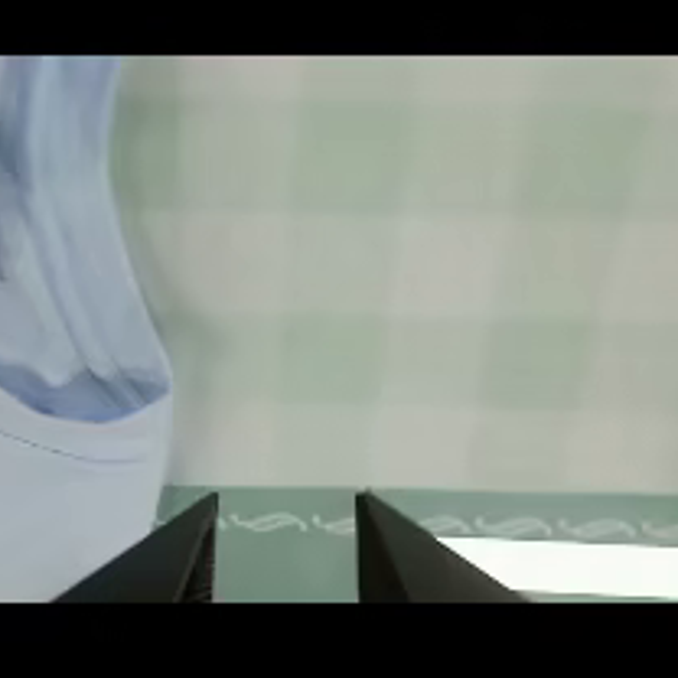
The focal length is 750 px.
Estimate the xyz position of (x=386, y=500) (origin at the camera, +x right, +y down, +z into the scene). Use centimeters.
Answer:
(2.0, 7.0, 32.2)

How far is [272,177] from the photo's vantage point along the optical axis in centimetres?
27.2

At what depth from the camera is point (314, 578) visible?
33.5 centimetres

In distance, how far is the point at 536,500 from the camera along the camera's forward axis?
0.324m

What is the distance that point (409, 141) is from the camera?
0.270 m

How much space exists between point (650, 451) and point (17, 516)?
271mm

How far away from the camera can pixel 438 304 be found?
29.2 cm

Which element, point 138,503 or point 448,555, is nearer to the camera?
point 448,555

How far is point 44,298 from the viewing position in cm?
28.4

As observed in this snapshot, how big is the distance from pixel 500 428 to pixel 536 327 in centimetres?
4.5

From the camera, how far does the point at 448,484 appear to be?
32.0 cm

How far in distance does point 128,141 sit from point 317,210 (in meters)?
0.072

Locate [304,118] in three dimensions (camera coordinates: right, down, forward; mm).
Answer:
(-12, -77, 265)

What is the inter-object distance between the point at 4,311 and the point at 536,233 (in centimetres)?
20.5

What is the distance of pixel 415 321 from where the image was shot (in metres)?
0.294

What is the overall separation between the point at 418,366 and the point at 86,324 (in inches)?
5.23

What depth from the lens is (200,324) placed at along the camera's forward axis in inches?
11.45

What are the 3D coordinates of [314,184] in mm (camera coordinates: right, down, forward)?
(-9, -56, 274)

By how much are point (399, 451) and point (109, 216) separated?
0.491ft

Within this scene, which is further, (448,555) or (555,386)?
(555,386)
